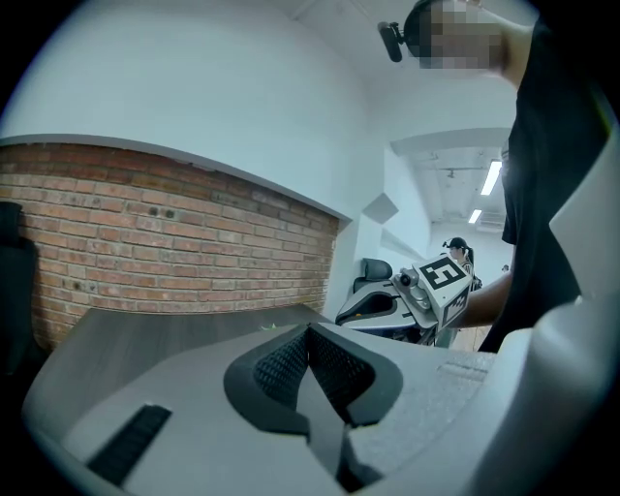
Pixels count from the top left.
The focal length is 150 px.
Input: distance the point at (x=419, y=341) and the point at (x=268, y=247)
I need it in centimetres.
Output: Around 74.9 cm
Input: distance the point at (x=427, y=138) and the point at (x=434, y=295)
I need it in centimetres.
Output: Around 131.8 cm
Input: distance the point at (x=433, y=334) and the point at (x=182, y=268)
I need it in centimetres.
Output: Around 81.7 cm
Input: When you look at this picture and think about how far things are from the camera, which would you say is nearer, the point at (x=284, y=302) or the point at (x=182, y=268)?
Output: The point at (x=182, y=268)
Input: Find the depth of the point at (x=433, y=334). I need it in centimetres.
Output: Around 16.1 cm
